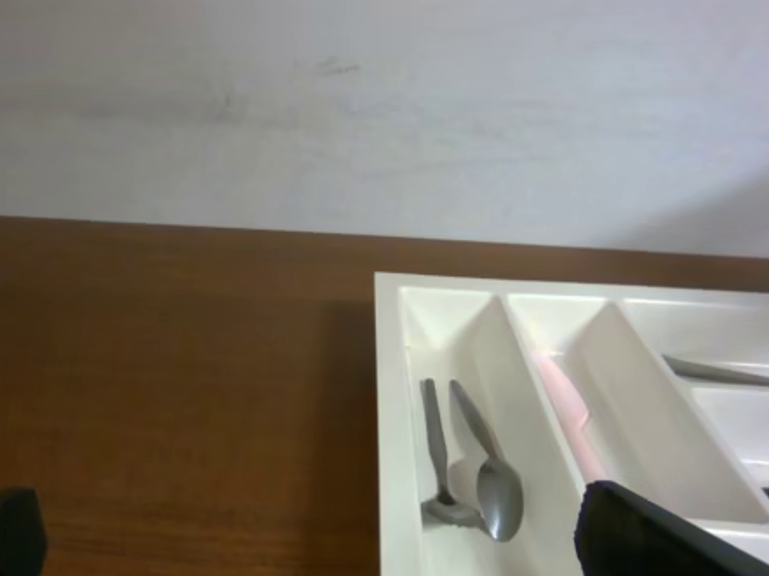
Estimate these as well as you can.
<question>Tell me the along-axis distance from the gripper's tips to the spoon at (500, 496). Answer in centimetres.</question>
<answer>15.7 cm</answer>
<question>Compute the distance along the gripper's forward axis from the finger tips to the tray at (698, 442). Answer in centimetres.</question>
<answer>17.0 cm</answer>
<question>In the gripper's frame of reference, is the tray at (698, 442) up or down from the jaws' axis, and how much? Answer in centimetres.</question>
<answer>Down by 12.2 cm</answer>
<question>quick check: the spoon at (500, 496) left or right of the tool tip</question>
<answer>Right</answer>
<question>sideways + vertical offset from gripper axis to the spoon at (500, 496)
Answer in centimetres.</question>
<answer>Right by 9.9 cm, down by 14.7 cm</answer>
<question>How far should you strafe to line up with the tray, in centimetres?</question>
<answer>Right by 20.6 cm</answer>
